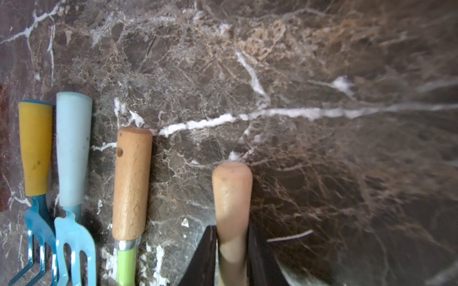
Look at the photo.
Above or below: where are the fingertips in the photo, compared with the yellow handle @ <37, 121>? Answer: below
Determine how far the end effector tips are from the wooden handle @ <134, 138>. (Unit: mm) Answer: 90
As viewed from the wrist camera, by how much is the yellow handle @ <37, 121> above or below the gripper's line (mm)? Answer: up by 29
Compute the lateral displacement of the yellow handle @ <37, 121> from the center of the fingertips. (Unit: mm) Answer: left by 218
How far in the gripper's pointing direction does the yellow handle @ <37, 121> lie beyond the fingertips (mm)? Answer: 106
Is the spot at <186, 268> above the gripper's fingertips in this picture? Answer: no
